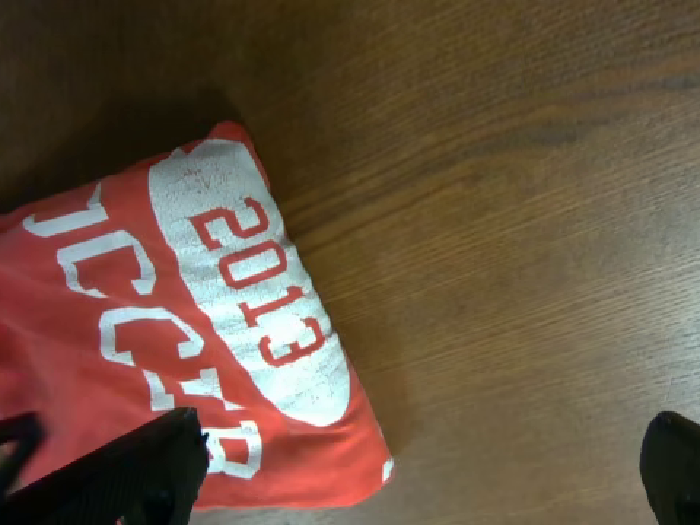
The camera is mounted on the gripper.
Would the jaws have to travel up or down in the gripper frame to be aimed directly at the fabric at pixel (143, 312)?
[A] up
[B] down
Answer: [B]
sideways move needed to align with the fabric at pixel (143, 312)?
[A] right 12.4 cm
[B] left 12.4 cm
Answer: [B]
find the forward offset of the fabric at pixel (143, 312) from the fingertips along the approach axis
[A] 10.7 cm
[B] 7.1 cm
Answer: [A]
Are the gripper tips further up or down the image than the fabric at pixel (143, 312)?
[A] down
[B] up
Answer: [A]
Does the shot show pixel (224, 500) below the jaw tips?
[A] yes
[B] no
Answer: [A]
